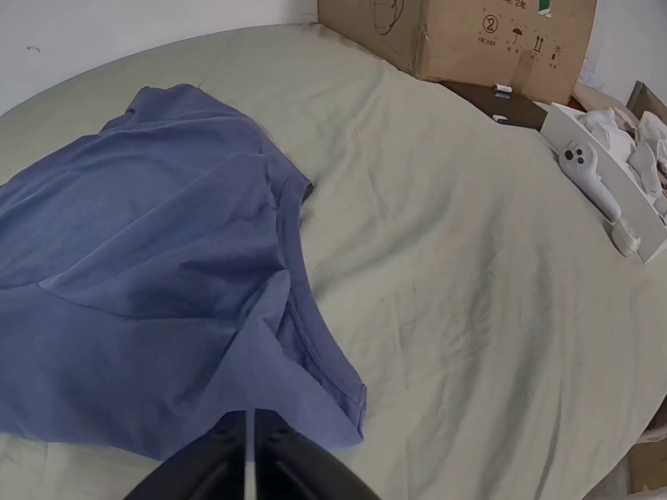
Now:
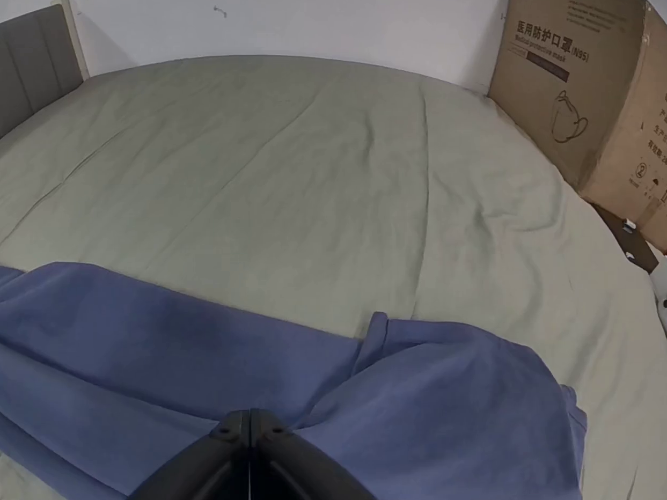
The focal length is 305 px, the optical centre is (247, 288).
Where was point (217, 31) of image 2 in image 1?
[38, 67]
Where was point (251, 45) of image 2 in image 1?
[71, 67]
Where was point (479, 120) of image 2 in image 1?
[288, 48]
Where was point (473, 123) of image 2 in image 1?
[277, 53]
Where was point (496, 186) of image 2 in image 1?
[272, 108]
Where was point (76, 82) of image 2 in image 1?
out of view
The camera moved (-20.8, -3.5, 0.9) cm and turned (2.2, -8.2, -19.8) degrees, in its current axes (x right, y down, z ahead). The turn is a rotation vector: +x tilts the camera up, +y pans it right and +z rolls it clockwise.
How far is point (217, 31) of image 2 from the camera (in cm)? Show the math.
Match in image 1: (38, 67)
Lens distortion: too large to triangulate
Estimated depth: about 77.6 cm
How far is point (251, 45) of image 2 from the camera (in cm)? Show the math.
Match in image 1: (71, 67)
Lens distortion: too large to triangulate
Estimated depth: about 79.9 cm
